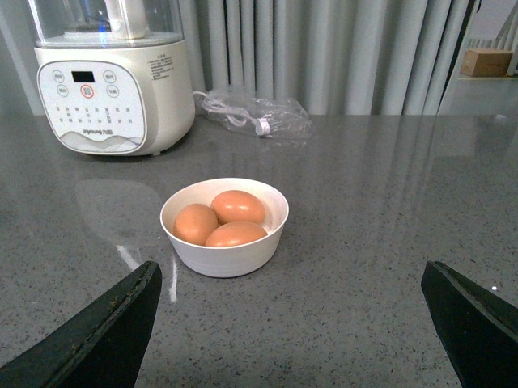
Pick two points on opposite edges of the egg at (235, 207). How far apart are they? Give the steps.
True size ≈ 5.5 cm
Endpoints: (210, 207), (265, 207)
Size in the image = 265 - 210 = 55 px
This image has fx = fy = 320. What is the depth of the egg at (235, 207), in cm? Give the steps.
Distance = focal length × true size / size in the image = 320 × 5.5 / 55 = 32.0 cm
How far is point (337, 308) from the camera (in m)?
0.26
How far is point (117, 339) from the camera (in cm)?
7.7
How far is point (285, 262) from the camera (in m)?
0.30
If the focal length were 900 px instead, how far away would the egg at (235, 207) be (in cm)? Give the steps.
Distance = focal length × true size / size in the image = 900 × 5.5 / 55 = 90.0 cm
